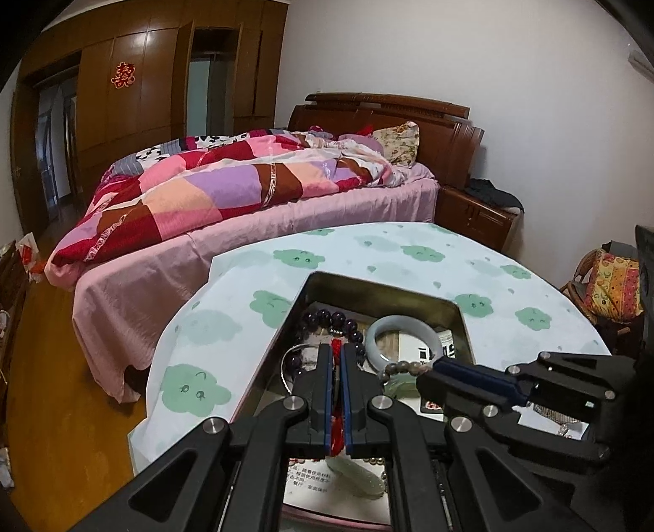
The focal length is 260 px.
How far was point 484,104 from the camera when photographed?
4.442 ft

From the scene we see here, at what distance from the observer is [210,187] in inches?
29.36

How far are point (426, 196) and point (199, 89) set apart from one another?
3.529 metres

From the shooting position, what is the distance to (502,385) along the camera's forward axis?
94mm

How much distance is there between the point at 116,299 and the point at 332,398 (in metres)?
0.730

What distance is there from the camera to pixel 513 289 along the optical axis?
0.322 m

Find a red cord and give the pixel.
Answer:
(337, 346)

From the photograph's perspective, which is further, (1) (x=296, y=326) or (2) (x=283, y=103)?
(2) (x=283, y=103)

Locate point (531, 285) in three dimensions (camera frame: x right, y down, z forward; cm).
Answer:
(34.4, 2.5, 33.4)

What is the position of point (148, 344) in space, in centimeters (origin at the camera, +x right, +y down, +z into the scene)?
(-55.1, 22.8, 63.1)

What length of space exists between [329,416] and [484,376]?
8.4cm

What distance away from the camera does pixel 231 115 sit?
2.647m

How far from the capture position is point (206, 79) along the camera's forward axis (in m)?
2.767

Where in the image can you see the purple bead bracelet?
(330, 321)

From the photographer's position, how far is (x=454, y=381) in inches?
4.33

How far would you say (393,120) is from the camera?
175.4 centimetres

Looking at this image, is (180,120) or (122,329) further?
(180,120)

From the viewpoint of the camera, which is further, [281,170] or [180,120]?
[180,120]

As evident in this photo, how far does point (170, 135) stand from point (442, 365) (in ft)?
10.963
